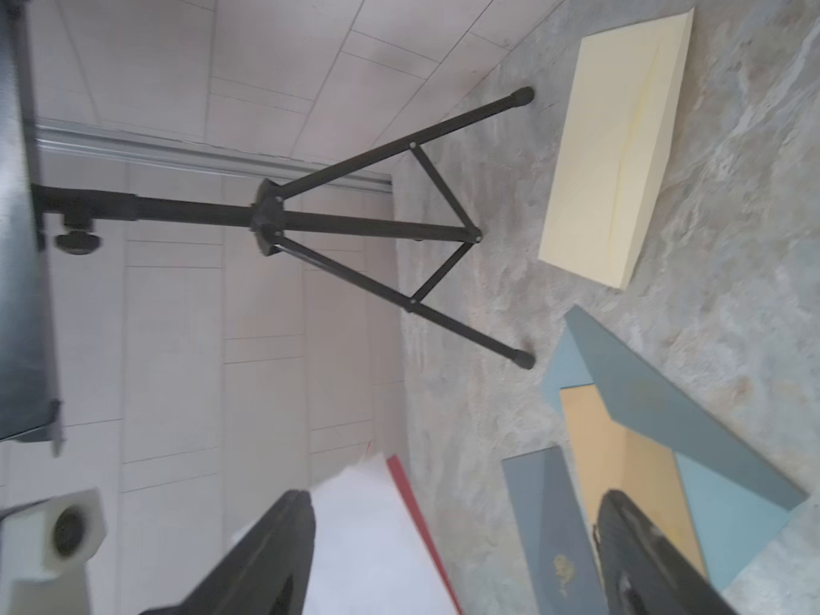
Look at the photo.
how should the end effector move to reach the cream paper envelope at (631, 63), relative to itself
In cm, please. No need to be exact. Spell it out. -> right seventeen centimetres, up eight centimetres, forward thirty-six centimetres
